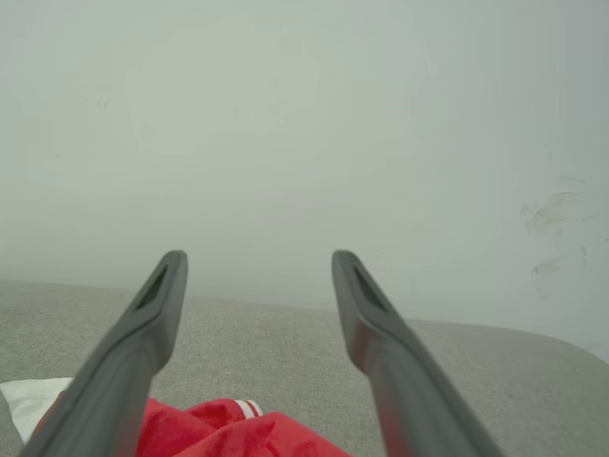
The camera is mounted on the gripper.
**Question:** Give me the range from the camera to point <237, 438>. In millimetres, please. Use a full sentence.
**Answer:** The camera sees point <237, 438> at a depth of 207 mm.

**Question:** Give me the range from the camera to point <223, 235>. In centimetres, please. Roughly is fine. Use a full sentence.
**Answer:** Point <223, 235> lies at roughly 63 cm from the camera.

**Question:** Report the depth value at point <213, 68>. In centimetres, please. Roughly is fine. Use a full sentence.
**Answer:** Point <213, 68> appears at a camera distance of 56 cm.

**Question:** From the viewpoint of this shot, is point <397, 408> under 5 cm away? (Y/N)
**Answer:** N.

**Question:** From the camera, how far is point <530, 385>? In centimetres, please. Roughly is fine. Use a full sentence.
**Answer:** From the lens, point <530, 385> is about 37 cm away.

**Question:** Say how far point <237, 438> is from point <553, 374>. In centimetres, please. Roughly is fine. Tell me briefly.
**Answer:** Straight-line distance, point <237, 438> to point <553, 374>: 35 cm.

